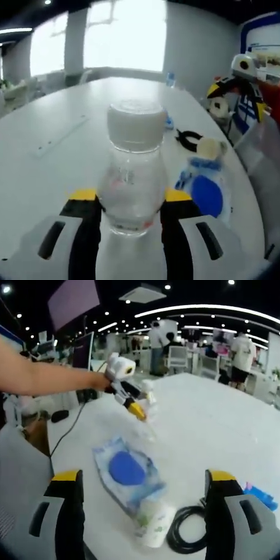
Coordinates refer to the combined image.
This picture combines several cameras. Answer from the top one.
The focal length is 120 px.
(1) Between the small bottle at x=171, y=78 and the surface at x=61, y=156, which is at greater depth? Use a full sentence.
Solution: When the small bottle at x=171, y=78 and the surface at x=61, y=156 are compared by camera distance, the farther is the small bottle at x=171, y=78.
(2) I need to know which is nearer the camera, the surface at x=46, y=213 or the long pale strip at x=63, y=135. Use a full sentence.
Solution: Of the surface at x=46, y=213 and the long pale strip at x=63, y=135, the camera is closer to the surface at x=46, y=213.
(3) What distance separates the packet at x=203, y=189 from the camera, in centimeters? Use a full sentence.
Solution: Seen from the camera, the packet at x=203, y=189 lies at a depth of 21.0 cm.
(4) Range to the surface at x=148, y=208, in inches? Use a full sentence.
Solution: Looking through the camera, the surface at x=148, y=208 is about 3.0 in away.
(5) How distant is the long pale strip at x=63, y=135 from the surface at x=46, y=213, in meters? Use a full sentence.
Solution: As the crow flies, the surface at x=46, y=213 to the long pale strip at x=63, y=135 is 0.249 m.
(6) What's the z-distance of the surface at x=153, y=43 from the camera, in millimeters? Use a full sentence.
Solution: From the viewpoint of this photo, the surface at x=153, y=43 is 1832 mm away.
